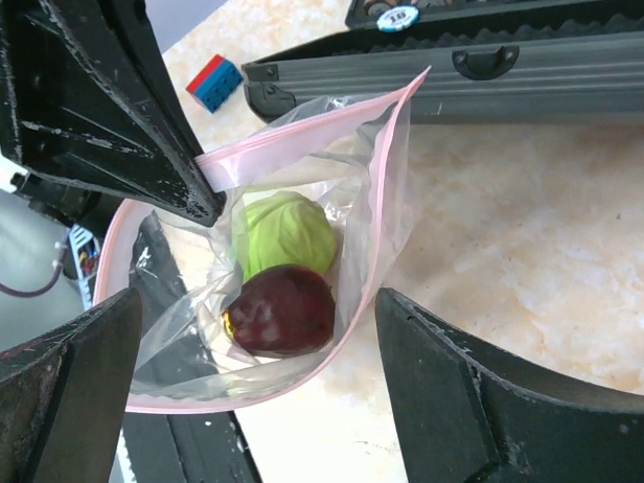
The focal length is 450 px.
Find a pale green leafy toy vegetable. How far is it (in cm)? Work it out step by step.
Position in the image: (288, 226)
Endpoints: (249, 238), (332, 230)
Size in pixels = sqrt((332 - 249)^2 + (238 - 230)^2) = 83 px
True size: about 7.4 cm
Distance = focal length * true size / size in pixels = 450 * 7.4 / 83 = 40.1 cm
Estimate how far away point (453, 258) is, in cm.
39.2
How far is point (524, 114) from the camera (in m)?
0.251
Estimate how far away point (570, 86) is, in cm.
23.3
